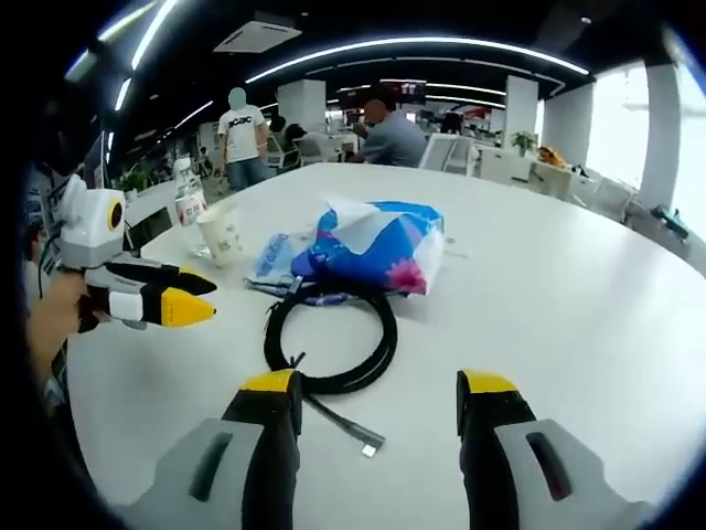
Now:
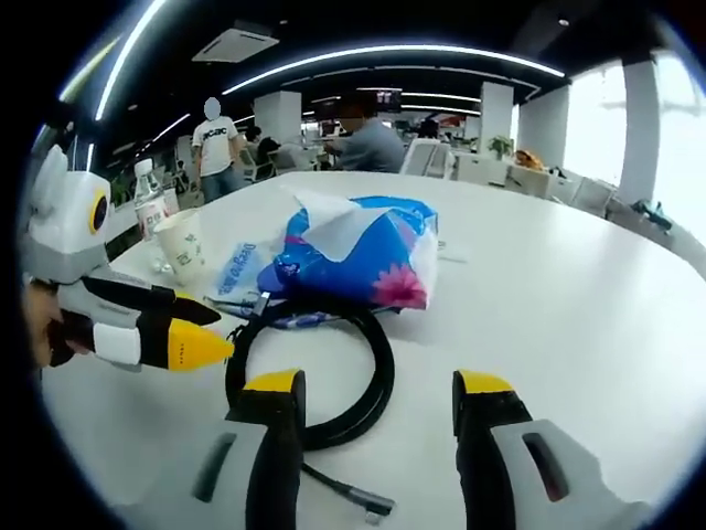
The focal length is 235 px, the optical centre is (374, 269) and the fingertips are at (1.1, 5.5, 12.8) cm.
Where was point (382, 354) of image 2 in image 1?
[388, 326]
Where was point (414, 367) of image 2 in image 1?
[416, 341]
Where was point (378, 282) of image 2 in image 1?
[390, 271]
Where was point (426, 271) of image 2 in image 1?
[428, 264]
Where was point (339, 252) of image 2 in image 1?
[360, 246]
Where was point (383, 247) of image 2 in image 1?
[395, 244]
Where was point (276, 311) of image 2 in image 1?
[307, 291]
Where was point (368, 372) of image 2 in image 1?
[377, 339]
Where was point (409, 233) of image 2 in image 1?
[416, 234]
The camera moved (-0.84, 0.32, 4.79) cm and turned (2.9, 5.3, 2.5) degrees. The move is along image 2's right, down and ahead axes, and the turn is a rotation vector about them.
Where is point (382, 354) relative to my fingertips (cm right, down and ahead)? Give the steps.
Same point in image 1: (388, 326)
Lens distortion: small
Without the rotation = (388, 326) rotated by (-2.9, -5.3, -2.5) degrees = (369, 338)
Disparity in y = 338 − 354 = -16 px
Pixels from centre = 338 − 269 = 69 px
Depth = (focal length × move down − pixels from centre × move ahead) ÷ disparity = (235 × 0.32 − 69 × 4.79) ÷ (-16) = (75.2 − 330.51) ÷ (-16) = -255.31 ÷ (-16) = 16.0 cm
Right of the camera ≈ 0.6 cm
Down from the camera ≈ 6.1 cm
Offset = (right, down, depth) − fingertips = (0.6, 6.1, 16.0) − (1.1, 5.5, 12.8) = (-0.5, 0.6, 3.2) cm
Is that point where the fingertips would close? no
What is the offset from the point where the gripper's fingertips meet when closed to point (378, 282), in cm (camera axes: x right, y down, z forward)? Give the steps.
Same point in image 1: (390, 271)
Lens distortion: small
Without the rotation = (390, 271) rotated by (-2.9, -5.3, -2.5) degrees = (369, 283)
Disparity in x = 369 − 378 = -9 px, too small to triangulate
Depth by eye ≈ 16.7 cm
Right of the camera = (x − centre x) × depth ÷ focal length = (378 − 374) × 16.7 ÷ 235 = 0.3 cm
Down from the camera = (y − centre y) × depth ÷ focal length = (282 − 269) × 16.7 ÷ 235 = 0.9 cm
Offset = (right, down, depth) − fingertips = (0.3, 0.9, 16.7) − (1.1, 5.5, 12.8) = (-0.8, -4.6, 3.9) cm
Is that point where the fingertips would close? no
